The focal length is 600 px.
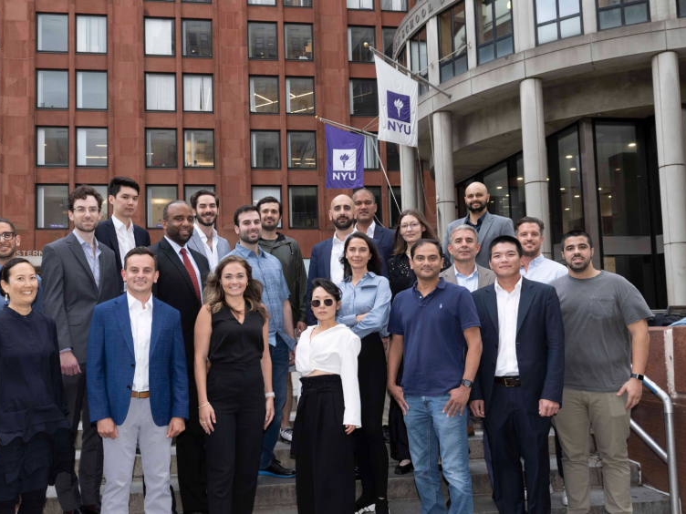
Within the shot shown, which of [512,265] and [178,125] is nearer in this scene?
[512,265]

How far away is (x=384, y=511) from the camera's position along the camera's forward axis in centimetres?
466

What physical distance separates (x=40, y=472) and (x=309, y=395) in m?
1.94

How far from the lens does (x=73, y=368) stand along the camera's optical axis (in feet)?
15.0

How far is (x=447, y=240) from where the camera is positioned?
6.22m

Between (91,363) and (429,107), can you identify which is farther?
(429,107)

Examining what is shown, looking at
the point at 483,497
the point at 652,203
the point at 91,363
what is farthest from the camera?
the point at 652,203

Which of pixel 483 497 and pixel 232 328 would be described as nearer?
pixel 232 328

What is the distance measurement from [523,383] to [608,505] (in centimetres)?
126

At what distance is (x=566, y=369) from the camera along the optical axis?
4902 mm

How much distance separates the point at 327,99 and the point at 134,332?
29616 millimetres

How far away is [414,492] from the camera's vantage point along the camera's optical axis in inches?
214

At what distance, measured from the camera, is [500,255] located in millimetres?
4731

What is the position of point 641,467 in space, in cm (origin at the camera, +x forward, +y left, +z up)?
(597, -289, -204)

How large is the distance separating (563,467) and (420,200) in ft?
67.9

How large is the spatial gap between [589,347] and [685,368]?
1.27m

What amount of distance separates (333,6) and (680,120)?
21.5 meters

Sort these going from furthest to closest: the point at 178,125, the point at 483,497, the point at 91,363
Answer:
the point at 178,125 → the point at 483,497 → the point at 91,363

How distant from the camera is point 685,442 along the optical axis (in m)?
5.40

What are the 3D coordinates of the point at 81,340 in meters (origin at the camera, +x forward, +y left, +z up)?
(4.72, 2.10, -0.67)

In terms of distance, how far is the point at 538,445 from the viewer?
449 cm

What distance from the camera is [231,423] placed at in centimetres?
442

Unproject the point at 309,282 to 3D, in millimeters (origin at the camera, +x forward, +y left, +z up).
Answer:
(5367, 301, -225)
